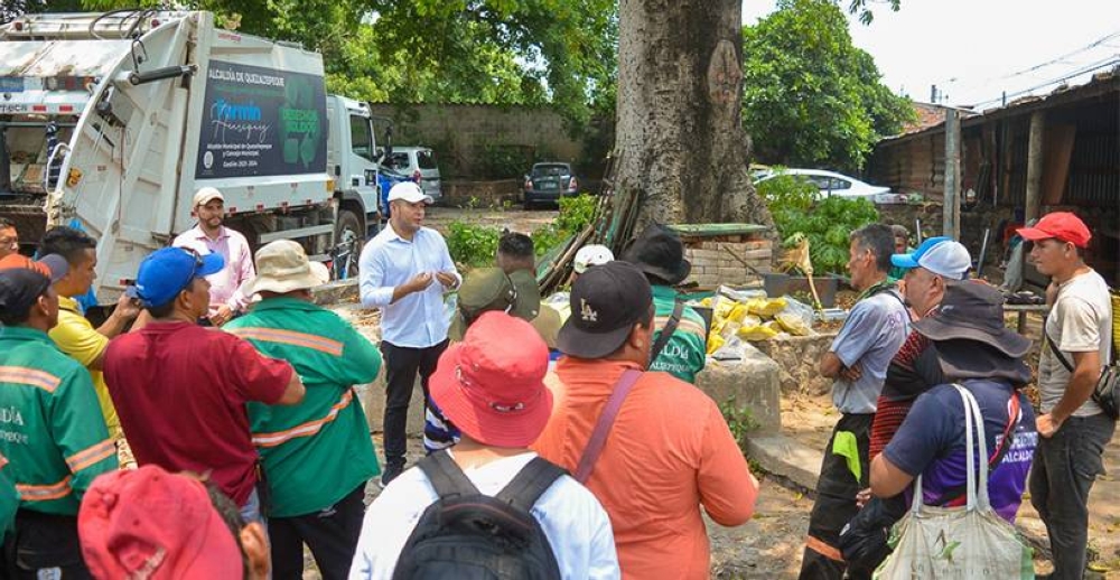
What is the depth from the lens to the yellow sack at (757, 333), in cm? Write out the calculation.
Edges: (737, 333), (777, 333)
Physical size across the view ≈ 31.4 cm
Size in the image = 777 - 737 = 40 px
Focal length ≈ 990 px
Distance = focal length · physical size / size in the image = 990 · 31.4 / 40 = 777.1 cm
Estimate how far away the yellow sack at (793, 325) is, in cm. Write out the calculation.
Edges: (775, 321), (811, 329)
Physical size across the view ≈ 29.9 cm
Size in the image = √((811 - 775)² + (329 - 321)²) = 37 px
Distance = focal length · physical size / size in the image = 990 · 29.9 / 37 = 800.0 cm
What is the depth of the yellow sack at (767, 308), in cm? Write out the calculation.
Edges: (748, 307), (786, 307)
Physical size across the view ≈ 31.0 cm
Size in the image = 786 - 748 = 38 px
Distance = focal length · physical size / size in the image = 990 · 31.0 / 38 = 807.6 cm
